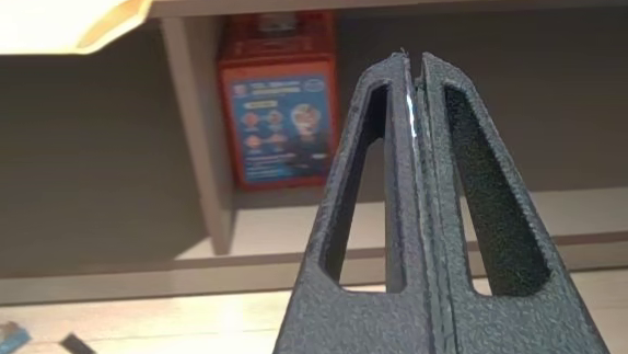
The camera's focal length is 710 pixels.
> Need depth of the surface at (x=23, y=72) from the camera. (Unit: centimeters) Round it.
112 cm
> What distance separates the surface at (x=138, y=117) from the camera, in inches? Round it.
41 in
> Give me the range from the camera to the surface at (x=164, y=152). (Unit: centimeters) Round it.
98 cm
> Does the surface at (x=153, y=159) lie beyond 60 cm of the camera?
yes
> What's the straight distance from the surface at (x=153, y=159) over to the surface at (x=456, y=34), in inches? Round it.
21 in
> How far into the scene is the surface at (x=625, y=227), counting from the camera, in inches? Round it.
34 in
